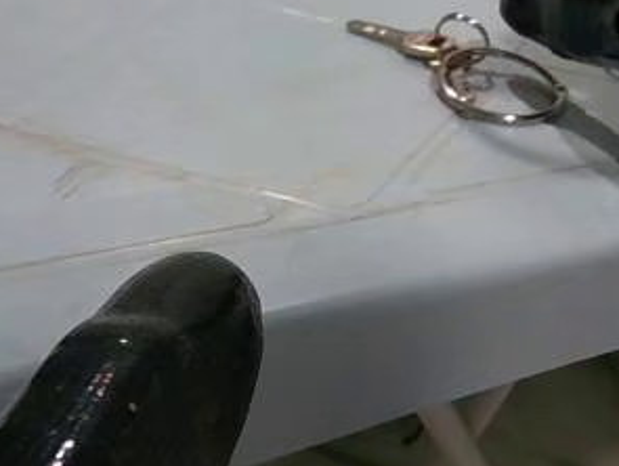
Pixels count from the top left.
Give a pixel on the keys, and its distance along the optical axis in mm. (462, 70), 274 mm
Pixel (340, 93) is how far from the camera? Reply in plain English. Roughly 260 mm from the viewpoint.
